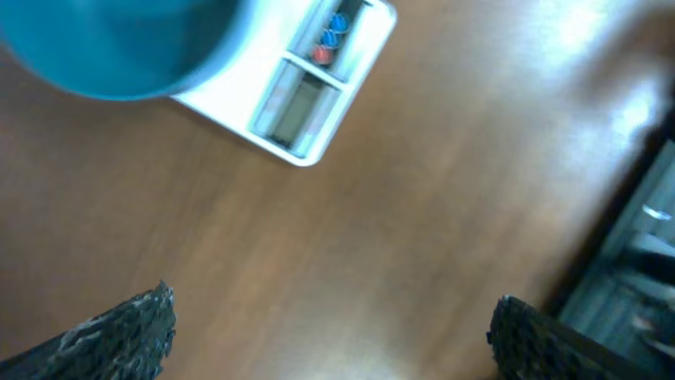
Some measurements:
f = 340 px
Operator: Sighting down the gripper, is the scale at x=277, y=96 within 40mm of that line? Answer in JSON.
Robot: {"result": false}
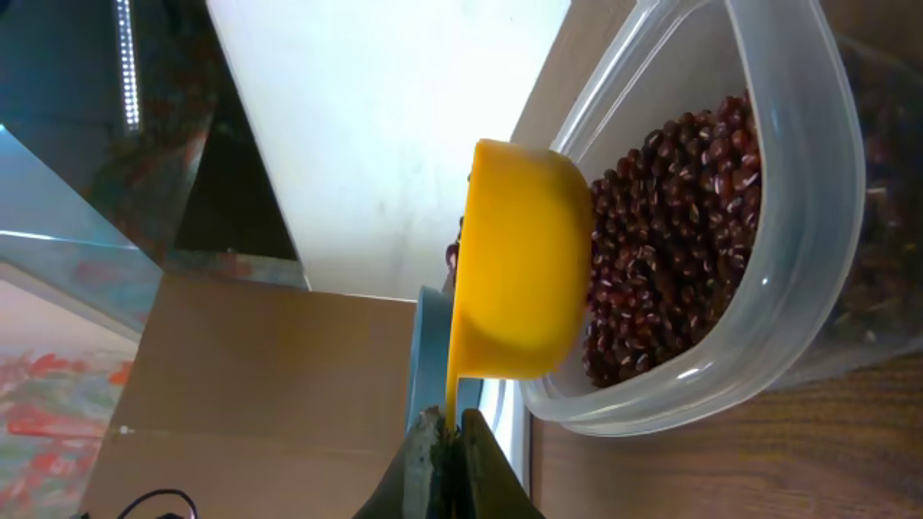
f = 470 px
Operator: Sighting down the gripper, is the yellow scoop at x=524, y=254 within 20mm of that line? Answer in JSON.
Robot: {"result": false}
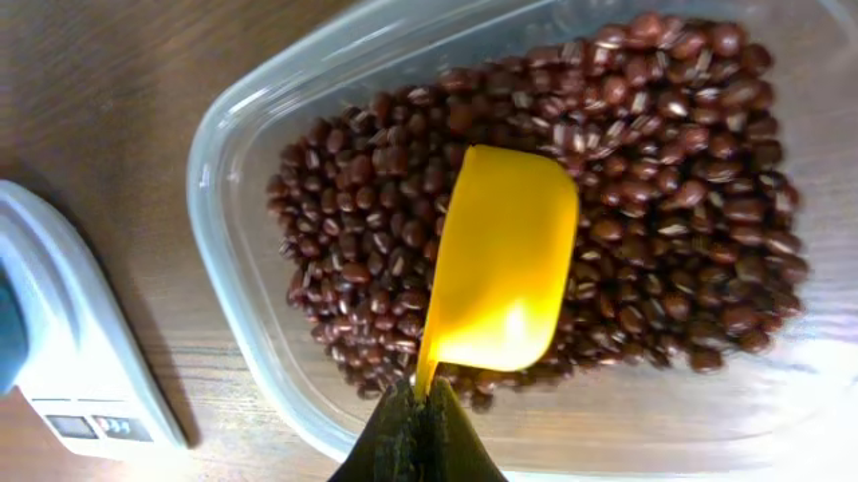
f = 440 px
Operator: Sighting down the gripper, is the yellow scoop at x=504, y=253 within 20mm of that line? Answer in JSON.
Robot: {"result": false}
